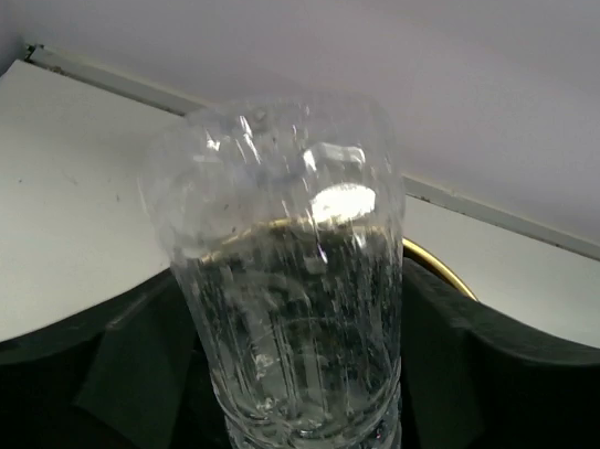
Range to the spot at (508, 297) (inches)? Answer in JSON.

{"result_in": 23.1}

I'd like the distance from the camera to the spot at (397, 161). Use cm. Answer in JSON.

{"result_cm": 58.0}

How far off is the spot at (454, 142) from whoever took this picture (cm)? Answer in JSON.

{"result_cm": 54.6}

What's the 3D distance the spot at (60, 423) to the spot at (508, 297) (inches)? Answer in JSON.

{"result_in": 24.3}

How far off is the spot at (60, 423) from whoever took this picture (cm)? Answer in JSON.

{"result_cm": 7.0}

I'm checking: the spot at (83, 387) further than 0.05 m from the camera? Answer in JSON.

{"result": true}

